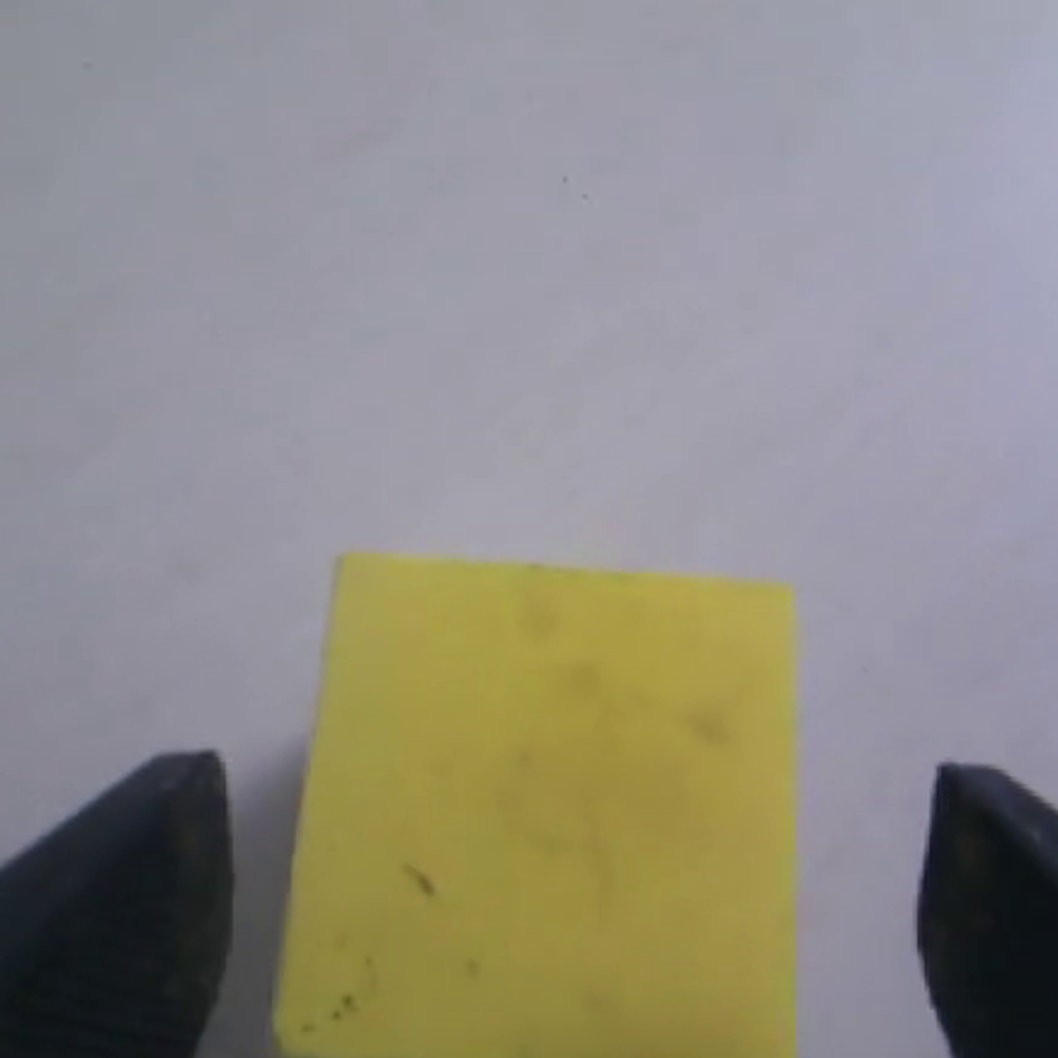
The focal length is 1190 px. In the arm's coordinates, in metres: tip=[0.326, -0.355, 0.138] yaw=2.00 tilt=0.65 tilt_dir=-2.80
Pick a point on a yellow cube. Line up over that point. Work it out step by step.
Yellow cube: at (547, 872)
Going straight down, the gripper lands at: (580, 852)
Offset right in the image: about -0.004 m
Offset up in the image: about -0.002 m
Image right, in the arm's axes = (cos(yaw), sin(yaw)) = (cos(2.00), sin(2.00)) = (-0.416, 0.909)
Image up, in the arm's axes = (-sin(yaw), cos(yaw)) = (-0.909, -0.416)
Move = offset right * image right + offset up * image up = -0.004 * (-0.416, 0.909) + (-0.002) * (-0.909, -0.416) = (0.003, -0.003) m
New position = tip + move = (0.326, -0.355) + (0.003, -0.003) = (0.329, -0.358) m
Length of the move = sqrt(0.003^2 + (-0.003)^2) = 0.004 m
Already lined up (within 0.02 m)? 0.004 < 0.02, so yes
